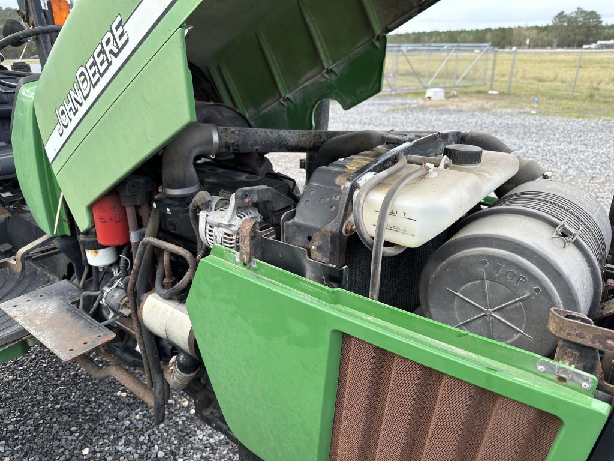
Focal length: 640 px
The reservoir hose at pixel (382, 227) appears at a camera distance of 3.7 feet.
